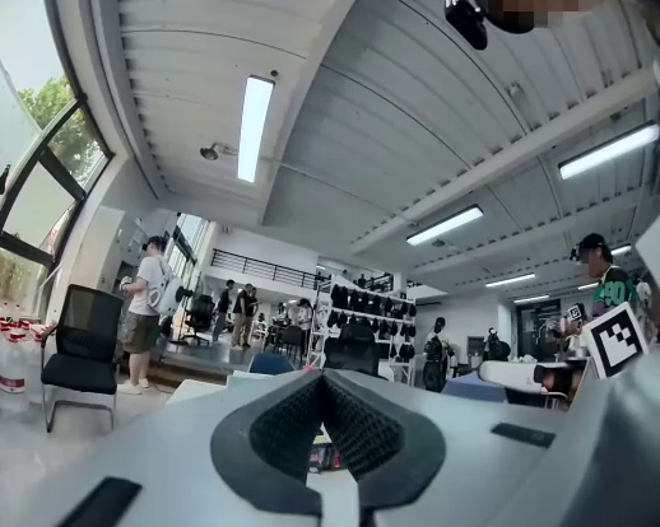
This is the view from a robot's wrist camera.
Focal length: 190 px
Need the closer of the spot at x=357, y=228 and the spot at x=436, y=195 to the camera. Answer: The spot at x=436, y=195
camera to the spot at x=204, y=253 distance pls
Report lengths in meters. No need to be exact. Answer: 4.8 meters
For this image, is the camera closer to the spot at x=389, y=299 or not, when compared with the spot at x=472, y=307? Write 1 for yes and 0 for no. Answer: 1
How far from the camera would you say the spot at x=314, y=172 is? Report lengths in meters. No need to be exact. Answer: 2.4 meters
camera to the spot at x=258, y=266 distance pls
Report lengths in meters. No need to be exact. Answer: 5.1 meters
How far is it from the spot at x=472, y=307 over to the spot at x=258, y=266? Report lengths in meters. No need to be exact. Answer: 6.5 meters
